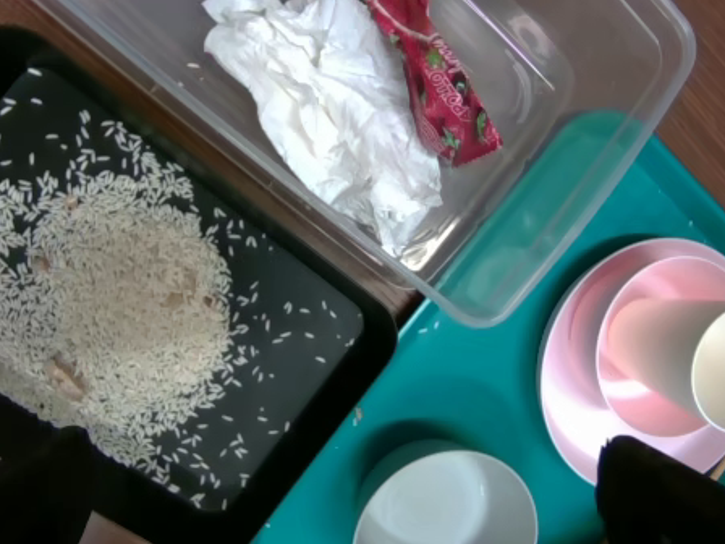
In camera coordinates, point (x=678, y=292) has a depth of 14.8 inches.
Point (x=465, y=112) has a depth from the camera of 11.1 inches.
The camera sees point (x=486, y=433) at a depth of 14.7 inches.
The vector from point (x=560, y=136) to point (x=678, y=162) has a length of 3.9 inches.
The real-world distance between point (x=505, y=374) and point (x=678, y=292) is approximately 5.4 inches.
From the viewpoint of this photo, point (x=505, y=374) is 14.6 inches away.
